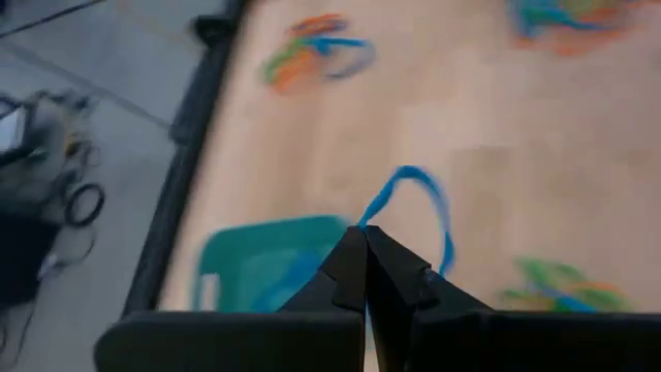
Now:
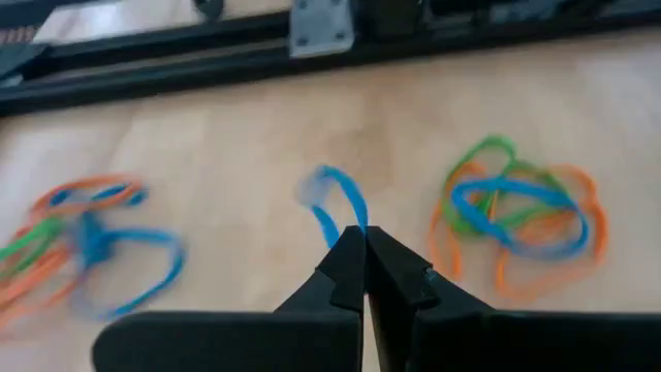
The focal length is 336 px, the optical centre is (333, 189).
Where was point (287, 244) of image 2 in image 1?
[428, 38]
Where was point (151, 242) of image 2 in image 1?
[350, 45]
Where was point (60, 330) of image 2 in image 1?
[311, 85]
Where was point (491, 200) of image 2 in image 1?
[564, 0]
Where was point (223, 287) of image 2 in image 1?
[392, 61]
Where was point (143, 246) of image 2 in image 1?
[346, 47]
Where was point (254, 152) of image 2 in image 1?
out of view
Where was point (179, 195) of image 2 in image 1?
[363, 21]
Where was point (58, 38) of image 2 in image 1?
out of view
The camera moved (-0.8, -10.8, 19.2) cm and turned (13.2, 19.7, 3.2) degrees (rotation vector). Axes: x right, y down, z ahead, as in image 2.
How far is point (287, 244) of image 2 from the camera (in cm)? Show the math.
Match in image 1: (428, 38)
Lens distortion: small
With the camera's turn undone = (428, 38) rotated by (-13.2, -19.7, -3.2) degrees = (302, 126)
Parallax in y = 126 - 244 = -118 px
Pixels from centre = 126 - 189 = -63 px
Depth = (focal length * move down - pixels from centre * move ahead) / parallax = (336 * (-10.8) - (-63) * 19.2) / (-118) = (-3628.8 - (-1209.6)) / (-118) = -2419.2 / (-118) = 20.5 cm
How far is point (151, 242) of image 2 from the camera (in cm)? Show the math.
Match in image 1: (350, 45)
Lens distortion: small
With the camera's turn undone = (350, 45) rotated by (-13.2, -19.7, -3.2) degrees = (228, 129)
Parallax in y = 129 - 242 = -113 px
Pixels from centre = 129 - 189 = -60 px
Depth = (focal length * move down - pixels from centre * move ahead) / parallax = (336 * (-10.8) - (-60) * 19.2) / (-113) = (-3628.8 - (-1152)) / (-113) = -2476.8 / (-113) = 21.9 cm
